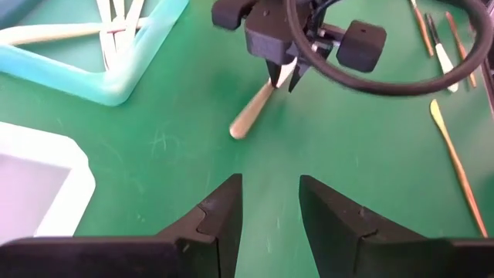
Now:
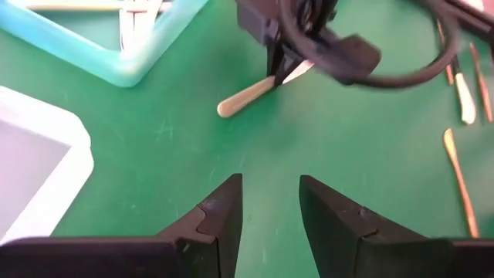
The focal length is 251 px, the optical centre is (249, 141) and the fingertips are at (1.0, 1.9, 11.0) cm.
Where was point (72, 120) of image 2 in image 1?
[69, 144]
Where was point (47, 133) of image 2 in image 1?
[47, 160]
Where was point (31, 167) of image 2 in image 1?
[36, 193]
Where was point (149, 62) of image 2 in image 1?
[134, 80]
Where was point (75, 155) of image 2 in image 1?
[76, 176]
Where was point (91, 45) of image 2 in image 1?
[76, 71]
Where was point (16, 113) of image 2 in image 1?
[16, 145]
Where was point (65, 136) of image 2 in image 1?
[64, 159]
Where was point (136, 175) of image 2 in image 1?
[136, 187]
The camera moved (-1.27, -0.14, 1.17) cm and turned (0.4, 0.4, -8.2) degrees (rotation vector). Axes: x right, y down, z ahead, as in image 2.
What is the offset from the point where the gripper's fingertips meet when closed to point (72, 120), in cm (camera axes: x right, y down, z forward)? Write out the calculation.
Same point in image 1: (69, 144)
Lens distortion: small
With the camera's turn undone = (69, 144) rotated by (-0.4, -0.4, 8.2) degrees = (68, 120)
Disparity in x = 68 − 72 = -4 px, too small to triangulate
Depth by eye ≈ 19.3 cm
Right of the camera = (x − centre x) × depth / focal length = (72 − 249) × 19.3 / 251 = -13.6 cm
Down from the camera = (y − centre y) × depth / focal length = (120 − 141) × 19.3 / 251 = -1.6 cm
From the fingertips = (right, down, depth) − fingertips = (-13.6, -1.6, 19.3) − (1.0, 1.9, 11.0) = (-14.6, -3.5, 8.3) cm
Between the fingers? no
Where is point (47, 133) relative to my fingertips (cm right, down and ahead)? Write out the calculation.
Same point in image 1: (47, 160)
Lens distortion: small
With the camera's turn undone = (47, 160) rotated by (-0.4, -0.4, 8.2) degrees = (43, 133)
Disparity in x = 43 − 47 = -4 px, too small to triangulate
Depth by eye ≈ 23.4 cm
Right of the camera ≈ -19.1 cm
Down from the camera ≈ -0.7 cm
From the fingertips = (right, down, depth) − fingertips = (-19.1, -0.7, 23.4) − (1.0, 1.9, 11.0) = (-20.1, -2.6, 12.4) cm
Between the fingers? no
